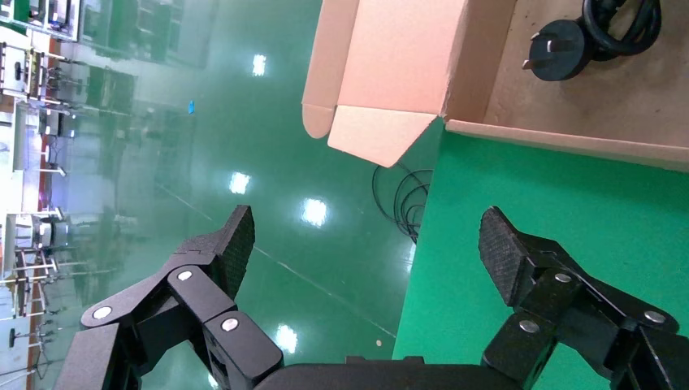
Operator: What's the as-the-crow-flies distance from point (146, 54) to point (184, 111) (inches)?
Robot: 31 in.
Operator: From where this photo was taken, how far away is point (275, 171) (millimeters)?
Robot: 1480 mm.
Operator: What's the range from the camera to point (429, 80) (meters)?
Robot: 0.30 m.
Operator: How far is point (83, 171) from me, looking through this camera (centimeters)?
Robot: 342 cm.
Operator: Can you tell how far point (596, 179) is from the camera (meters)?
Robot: 0.22 m.
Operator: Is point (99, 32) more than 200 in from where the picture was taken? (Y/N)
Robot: N.
